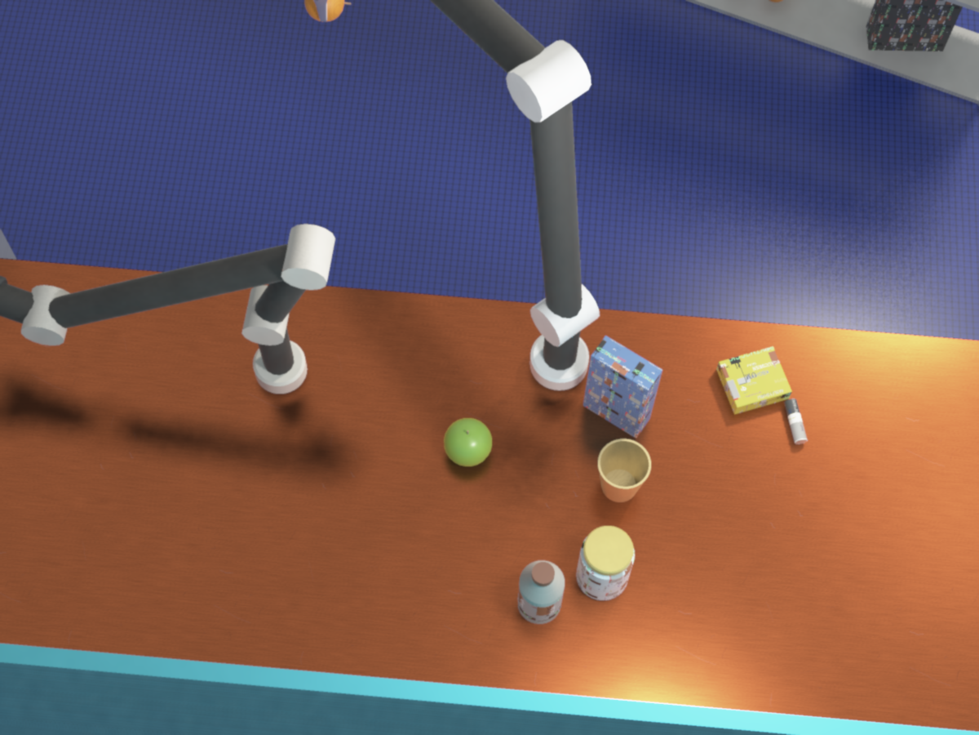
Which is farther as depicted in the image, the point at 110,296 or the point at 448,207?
the point at 448,207

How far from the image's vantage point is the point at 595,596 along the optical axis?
7.419ft

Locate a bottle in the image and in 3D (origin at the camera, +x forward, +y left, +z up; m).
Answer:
[540,591], at (2.162, -0.067, -0.296)

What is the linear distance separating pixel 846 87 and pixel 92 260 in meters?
1.59

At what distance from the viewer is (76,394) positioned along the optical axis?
7.866ft

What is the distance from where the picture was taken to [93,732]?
6.693ft

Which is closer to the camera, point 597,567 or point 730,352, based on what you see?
point 597,567

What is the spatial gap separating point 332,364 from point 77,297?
0.40 m

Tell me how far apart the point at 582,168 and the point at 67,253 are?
1.04m

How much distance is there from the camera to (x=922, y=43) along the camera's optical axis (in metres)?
3.42

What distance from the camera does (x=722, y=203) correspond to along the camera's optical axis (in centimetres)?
330.2

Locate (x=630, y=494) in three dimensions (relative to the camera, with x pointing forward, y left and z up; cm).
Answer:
(229.7, -19.8, -17.8)

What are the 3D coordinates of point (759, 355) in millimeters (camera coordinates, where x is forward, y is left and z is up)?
(2405, -396, 17)

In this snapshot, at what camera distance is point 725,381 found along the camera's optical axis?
7.851 feet

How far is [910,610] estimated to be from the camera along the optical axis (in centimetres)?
227.6

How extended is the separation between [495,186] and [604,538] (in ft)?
4.21

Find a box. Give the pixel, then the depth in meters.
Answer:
[754,380], 2.389 meters

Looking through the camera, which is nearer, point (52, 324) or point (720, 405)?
point (52, 324)

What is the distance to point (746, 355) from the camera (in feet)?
7.89
